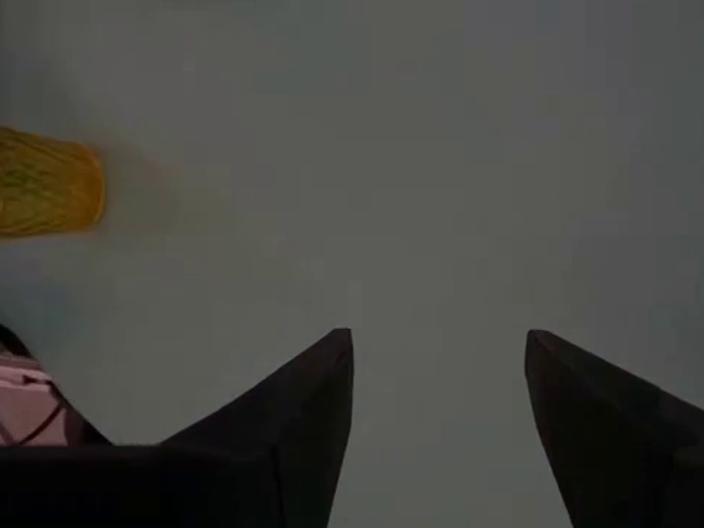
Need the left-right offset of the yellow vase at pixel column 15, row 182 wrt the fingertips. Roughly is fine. Roughly 23 centimeters to the left.
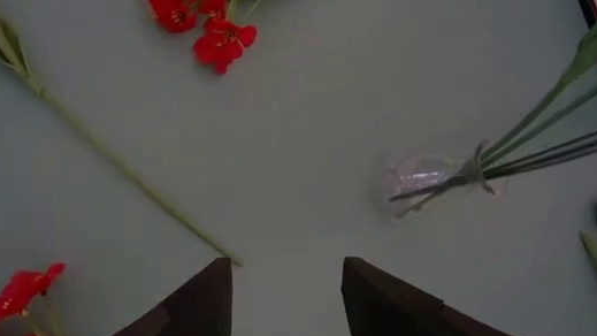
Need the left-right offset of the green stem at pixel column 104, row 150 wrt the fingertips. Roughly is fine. Roughly 12 centimeters to the left.
